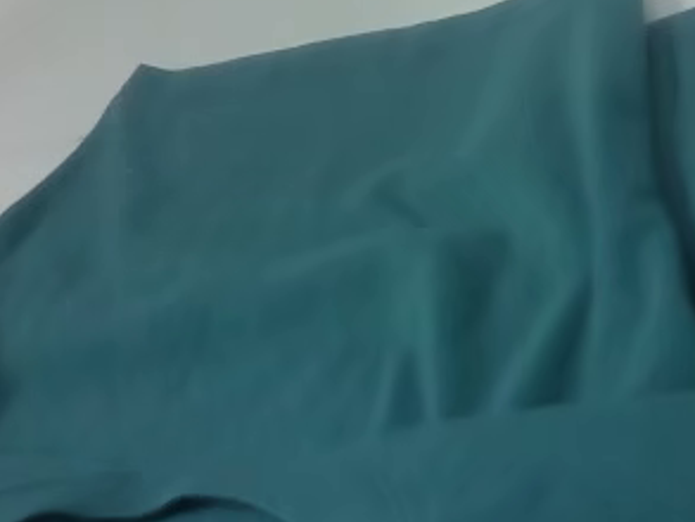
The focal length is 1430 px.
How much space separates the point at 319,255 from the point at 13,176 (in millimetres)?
266

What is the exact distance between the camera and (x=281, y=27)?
2.258 ft

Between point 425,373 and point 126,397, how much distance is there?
12.6 centimetres

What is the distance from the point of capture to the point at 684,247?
1.302 ft

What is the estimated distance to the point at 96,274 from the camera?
576 millimetres

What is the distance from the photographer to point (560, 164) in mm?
454

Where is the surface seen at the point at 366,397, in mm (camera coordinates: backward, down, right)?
(-420, 40, 6)

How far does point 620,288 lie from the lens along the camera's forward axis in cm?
39.3

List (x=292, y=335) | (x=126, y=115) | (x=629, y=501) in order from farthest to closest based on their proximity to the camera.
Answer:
1. (x=126, y=115)
2. (x=292, y=335)
3. (x=629, y=501)

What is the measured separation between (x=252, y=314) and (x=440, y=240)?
0.067 metres

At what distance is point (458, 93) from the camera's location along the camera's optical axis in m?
0.541

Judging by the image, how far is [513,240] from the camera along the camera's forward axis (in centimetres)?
44.3

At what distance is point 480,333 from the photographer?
416 mm

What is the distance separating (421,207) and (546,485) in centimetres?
15.8

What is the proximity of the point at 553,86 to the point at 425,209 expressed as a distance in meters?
0.064

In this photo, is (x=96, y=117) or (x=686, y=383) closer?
(x=686, y=383)

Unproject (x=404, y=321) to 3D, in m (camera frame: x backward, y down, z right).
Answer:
(-0.440, 0.019, 0.017)

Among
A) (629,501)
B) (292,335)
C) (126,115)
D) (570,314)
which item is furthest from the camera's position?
(126,115)

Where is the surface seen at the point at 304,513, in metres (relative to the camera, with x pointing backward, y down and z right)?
(-0.390, 0.068, -0.011)

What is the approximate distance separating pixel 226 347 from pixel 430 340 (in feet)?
0.271

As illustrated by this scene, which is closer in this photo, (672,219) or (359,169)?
(672,219)

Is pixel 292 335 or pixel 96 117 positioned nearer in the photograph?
pixel 292 335

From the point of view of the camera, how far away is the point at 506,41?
546 millimetres
